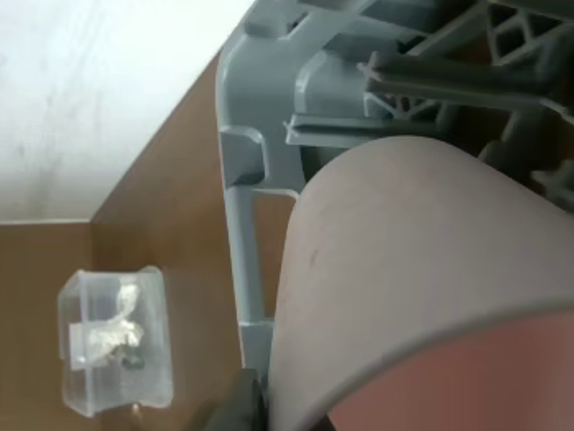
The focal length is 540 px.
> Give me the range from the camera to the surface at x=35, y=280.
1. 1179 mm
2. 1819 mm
1.
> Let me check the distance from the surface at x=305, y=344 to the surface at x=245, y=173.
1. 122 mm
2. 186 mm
2.
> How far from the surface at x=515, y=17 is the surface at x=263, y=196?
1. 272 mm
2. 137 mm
2.
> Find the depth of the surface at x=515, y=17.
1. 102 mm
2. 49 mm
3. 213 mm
3.
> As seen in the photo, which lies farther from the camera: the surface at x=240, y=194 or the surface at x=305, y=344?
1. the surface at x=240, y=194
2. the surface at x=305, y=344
1.
